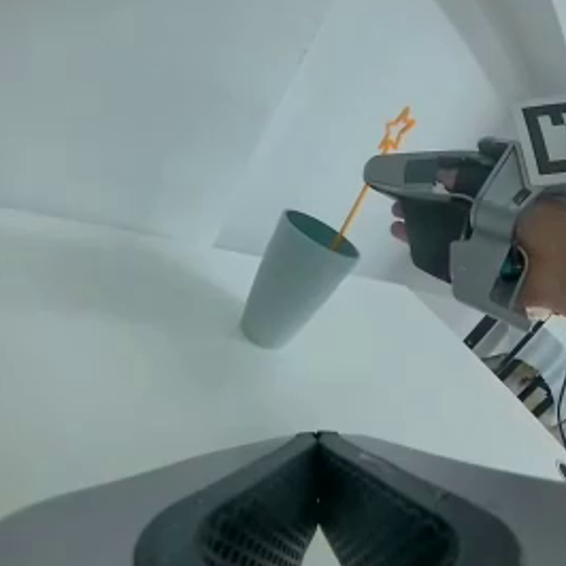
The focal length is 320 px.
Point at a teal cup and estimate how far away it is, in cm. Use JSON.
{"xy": [296, 279], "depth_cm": 27.2}
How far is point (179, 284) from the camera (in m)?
0.324
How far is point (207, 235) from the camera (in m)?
0.409
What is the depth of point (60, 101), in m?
0.237
